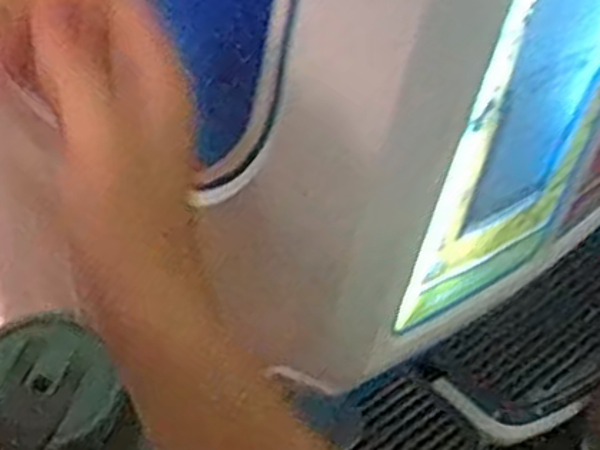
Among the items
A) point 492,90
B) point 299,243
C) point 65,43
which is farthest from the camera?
point 299,243

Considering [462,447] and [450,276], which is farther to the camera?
[462,447]

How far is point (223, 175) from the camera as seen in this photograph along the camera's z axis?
45.5 centimetres

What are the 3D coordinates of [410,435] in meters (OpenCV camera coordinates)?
(0.095, 0.181, 0.846)

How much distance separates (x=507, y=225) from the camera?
485 mm

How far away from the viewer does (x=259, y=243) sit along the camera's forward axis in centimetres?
47.7

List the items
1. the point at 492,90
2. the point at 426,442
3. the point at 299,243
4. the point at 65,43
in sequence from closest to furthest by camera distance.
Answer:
the point at 65,43, the point at 492,90, the point at 299,243, the point at 426,442

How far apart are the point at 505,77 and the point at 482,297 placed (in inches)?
6.53

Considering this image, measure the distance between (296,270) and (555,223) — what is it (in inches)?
5.73

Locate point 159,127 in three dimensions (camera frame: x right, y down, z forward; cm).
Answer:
(-5.4, -3.7, 36.9)

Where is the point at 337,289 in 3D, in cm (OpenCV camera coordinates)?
(1.9, 3.2, 48.8)

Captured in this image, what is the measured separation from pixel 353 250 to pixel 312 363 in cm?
7.4

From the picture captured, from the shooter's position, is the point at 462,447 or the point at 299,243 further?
the point at 462,447

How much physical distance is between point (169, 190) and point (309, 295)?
0.140 metres

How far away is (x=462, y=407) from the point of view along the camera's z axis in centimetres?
85.7

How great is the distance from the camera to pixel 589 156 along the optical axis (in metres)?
0.505

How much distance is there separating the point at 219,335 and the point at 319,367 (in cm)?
13.5

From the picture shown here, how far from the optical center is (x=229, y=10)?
0.410m

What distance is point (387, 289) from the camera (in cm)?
48.4

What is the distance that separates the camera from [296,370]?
0.515 metres

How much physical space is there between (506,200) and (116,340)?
197mm

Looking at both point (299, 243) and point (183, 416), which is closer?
point (183, 416)

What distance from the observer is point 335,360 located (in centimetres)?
51.0
